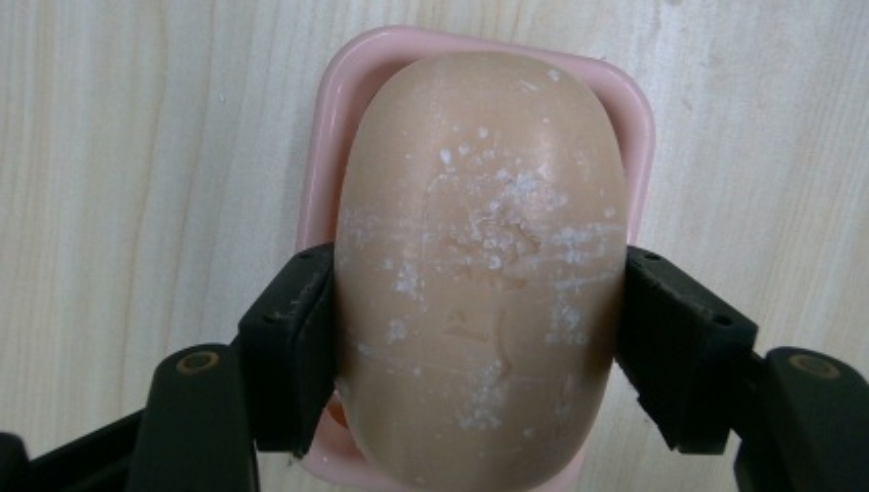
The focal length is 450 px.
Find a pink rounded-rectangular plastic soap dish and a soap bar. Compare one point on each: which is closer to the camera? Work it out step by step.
Pink rounded-rectangular plastic soap dish: pixel (388, 48), depth ≈ 11.8 cm
Soap bar: pixel (480, 234), depth ≈ 7.2 cm
Comparison: 7.2 < 11.8
Answer: soap bar
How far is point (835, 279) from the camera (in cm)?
14.6
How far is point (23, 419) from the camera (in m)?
0.153
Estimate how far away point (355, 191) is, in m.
0.079
